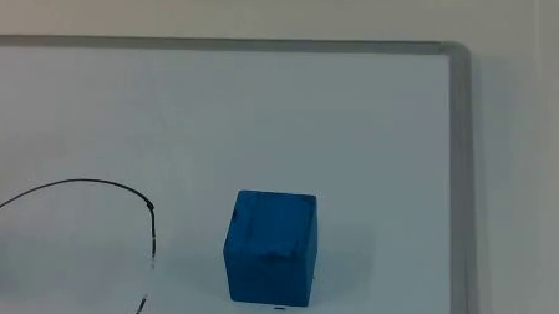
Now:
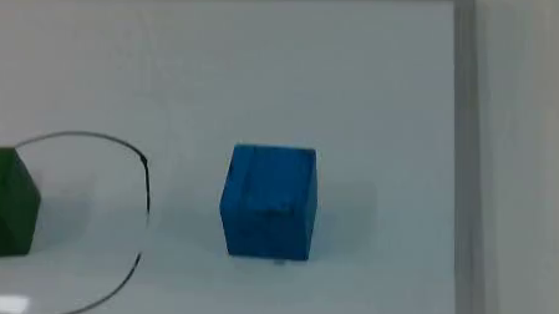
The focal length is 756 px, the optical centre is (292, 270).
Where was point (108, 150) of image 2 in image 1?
[115, 196]
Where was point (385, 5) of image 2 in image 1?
[384, 59]
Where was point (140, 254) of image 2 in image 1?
[144, 298]
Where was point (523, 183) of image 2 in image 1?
[518, 233]
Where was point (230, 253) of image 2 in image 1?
[233, 298]
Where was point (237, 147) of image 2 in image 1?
[240, 194]
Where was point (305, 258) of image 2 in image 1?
[306, 304]
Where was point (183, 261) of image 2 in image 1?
[186, 305]
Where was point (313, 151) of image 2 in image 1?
[313, 197]
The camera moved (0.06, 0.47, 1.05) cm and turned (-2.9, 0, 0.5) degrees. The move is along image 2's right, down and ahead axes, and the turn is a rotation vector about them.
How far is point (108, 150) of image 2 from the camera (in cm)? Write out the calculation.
In image 1: (115, 196)
Lens distortion: small
Without the rotation = (115, 196) rotated by (2.9, 0, -0.5) degrees = (113, 159)
Disparity in y = 159 - 150 = 9 px, too small to triangulate
Depth ~ 51.9 cm
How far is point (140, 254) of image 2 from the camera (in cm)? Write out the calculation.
In image 1: (144, 298)
Lens distortion: small
Without the rotation = (144, 298) rotated by (2.9, 0, -0.5) degrees = (144, 261)
Disparity in y = 261 - 254 = 7 px, too small to triangulate
Depth ~ 46.4 cm
